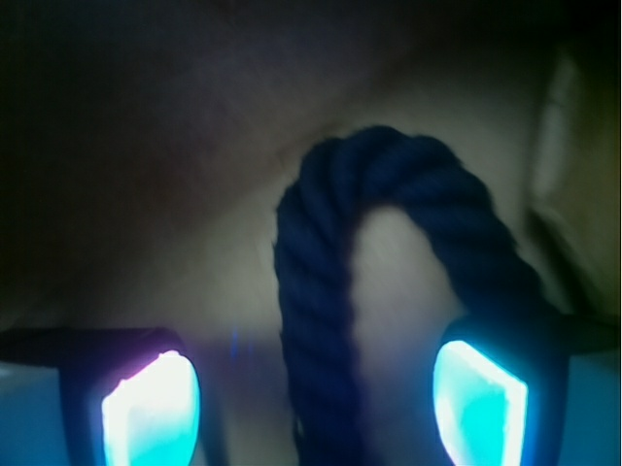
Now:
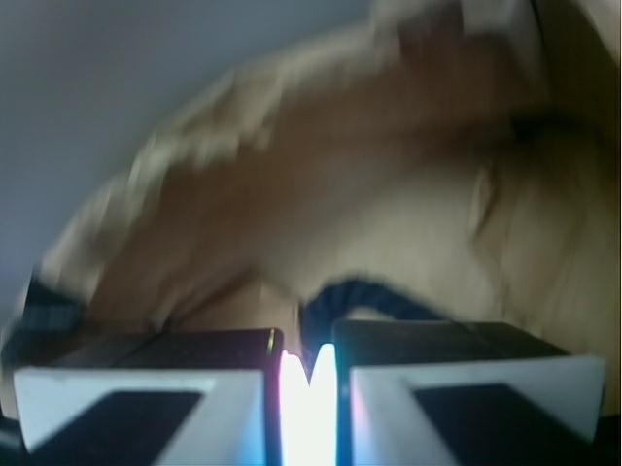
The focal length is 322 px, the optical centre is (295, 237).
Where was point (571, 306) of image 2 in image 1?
out of view
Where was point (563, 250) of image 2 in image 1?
out of view
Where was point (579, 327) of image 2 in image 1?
out of view
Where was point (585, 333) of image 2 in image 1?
out of view
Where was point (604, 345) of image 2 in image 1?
out of view
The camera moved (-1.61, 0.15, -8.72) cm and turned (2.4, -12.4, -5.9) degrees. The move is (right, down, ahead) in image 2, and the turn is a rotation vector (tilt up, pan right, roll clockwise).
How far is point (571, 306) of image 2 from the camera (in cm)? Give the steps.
Same point in image 1: out of view, so can't triangulate
Depth ~ 12.9 cm
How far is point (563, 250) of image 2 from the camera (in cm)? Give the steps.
Same point in image 1: out of view, so can't triangulate
Depth ~ 13.4 cm
